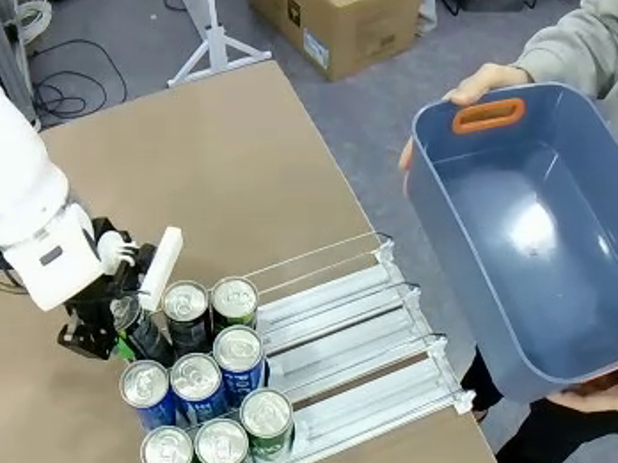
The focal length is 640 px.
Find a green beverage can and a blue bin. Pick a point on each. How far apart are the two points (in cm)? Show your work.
Green beverage can: pixel (265, 410), depth ~ 62.1 cm
Blue bin: pixel (562, 258), depth ~ 61.9 cm
Offset in the image plane ~ 33.9 cm
Depth offset = 62.1 - 61.9 = 0.2 cm
Total distance = sqrt(offset in the image plane**2 + depth offset**2) = sqrt(33.9**2 + 0.2**2) = 33.9 cm
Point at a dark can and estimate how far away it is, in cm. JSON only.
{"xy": [148, 392], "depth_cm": 62.5}
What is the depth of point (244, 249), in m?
0.862
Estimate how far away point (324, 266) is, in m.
0.849
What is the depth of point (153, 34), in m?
2.277
